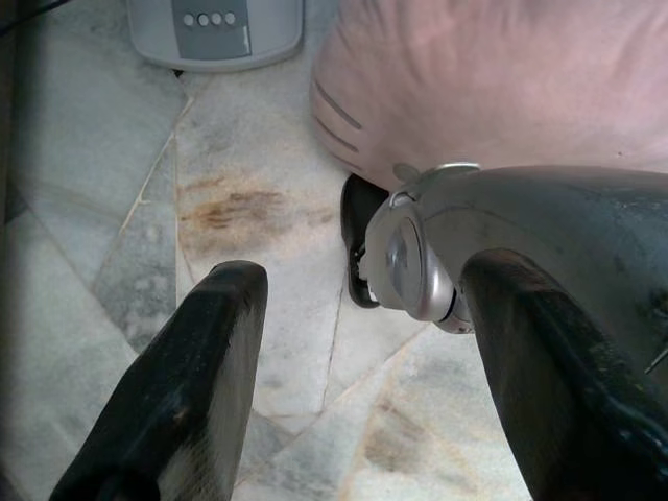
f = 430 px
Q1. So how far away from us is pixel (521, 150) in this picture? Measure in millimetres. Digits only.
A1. 363

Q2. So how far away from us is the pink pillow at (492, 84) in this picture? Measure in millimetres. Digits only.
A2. 319

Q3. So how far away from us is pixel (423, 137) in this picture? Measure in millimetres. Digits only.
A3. 390

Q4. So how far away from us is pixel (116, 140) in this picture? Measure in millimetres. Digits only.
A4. 595

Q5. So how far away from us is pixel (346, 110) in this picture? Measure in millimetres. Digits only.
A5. 433

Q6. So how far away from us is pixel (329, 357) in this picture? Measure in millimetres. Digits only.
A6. 606

